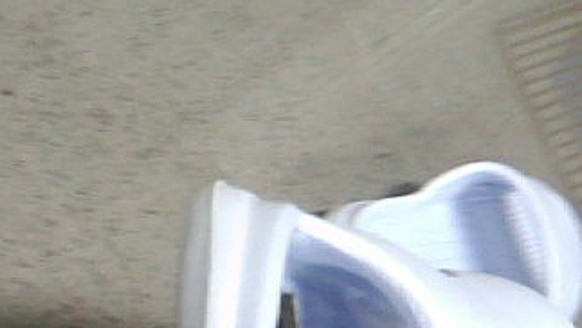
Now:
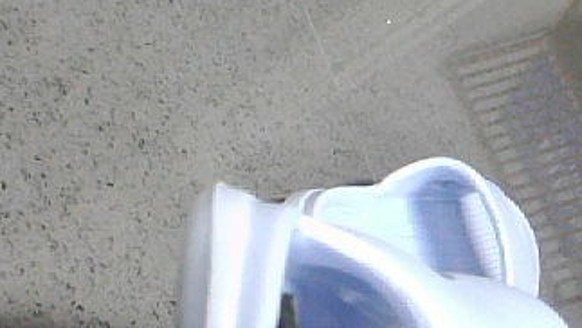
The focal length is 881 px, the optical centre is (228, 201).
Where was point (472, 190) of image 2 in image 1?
[515, 189]
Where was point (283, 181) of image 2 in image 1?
[322, 177]
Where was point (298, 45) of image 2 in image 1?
[336, 38]
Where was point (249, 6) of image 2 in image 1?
[287, 2]
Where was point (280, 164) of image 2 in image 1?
[319, 161]
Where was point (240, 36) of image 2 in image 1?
[278, 34]
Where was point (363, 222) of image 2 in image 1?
[401, 216]
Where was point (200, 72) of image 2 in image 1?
[239, 74]
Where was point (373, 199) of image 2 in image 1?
[412, 193]
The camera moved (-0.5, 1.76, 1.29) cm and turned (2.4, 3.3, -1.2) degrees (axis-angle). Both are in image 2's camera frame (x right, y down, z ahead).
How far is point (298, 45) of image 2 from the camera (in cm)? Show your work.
In image 1: (336, 38)
Lens distortion: small
With the camera's turn undone = (336, 38) rotated by (-2.4, -3.3, 1.2) degrees = (287, 78)
Disparity in y = 78 - 45 = 33 px
Pixels from centre = 78 - 201 = -123 px
Depth = (focal length * move down - pixels from centre * move ahead) / disparity = (881 * 1.76 - (-123) * 1.29) / 33 = (1550.56 - (-158.67)) / 33 = 1709.23 / 33 = 51.8 cm
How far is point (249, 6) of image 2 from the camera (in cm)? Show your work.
In image 1: (287, 2)
Lens distortion: small
With the camera's turn undone = (287, 2) rotated by (-2.4, -3.3, 1.2) degrees = (240, 42)
Disparity in y = 42 - 6 = 36 px
Pixels from centre = 42 - 201 = -159 px
Depth = (focal length * move down - pixels from centre * move ahead) / disparity = (881 * 1.76 - (-159) * 1.29) / 36 = (1550.56 - (-205.11)) / 36 = 1755.67 / 36 = 48.8 cm
